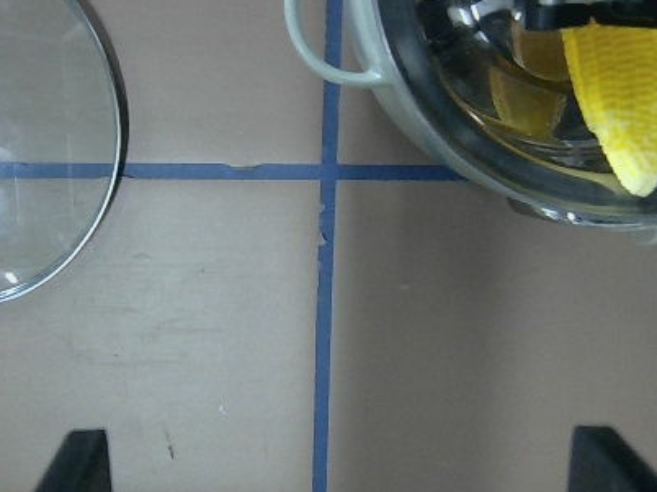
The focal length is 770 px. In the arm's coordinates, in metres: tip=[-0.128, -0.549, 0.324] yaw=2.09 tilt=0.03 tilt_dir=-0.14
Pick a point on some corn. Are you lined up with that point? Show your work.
Corn: at (623, 69)
Where the gripper would land: (324, 202)
Offset right in the picture ≈ 0.118 m
Offset up in the picture ≈ 0.076 m
Picture right, in the arm's axes = (cos(yaw), sin(yaw)) = (cos(2.09), sin(2.09)) = (-0.496, 0.868)
Picture up, in the arm's axes = (-sin(yaw), cos(yaw)) = (-0.868, -0.496)
Move = offset right × picture right + offset up × picture up = 0.118 × (-0.496, 0.868) + 0.076 × (-0.868, -0.496) = (-0.124, 0.065) m
Goal = tip + move = (-0.128, -0.549) + (-0.124, 0.065) = (-0.252, -0.484) m
Distance to move = √((-0.124)² + 0.065²) = 0.140 m
Lined up (within 0.02 m)? 0.140 ≥ 0.02, so no
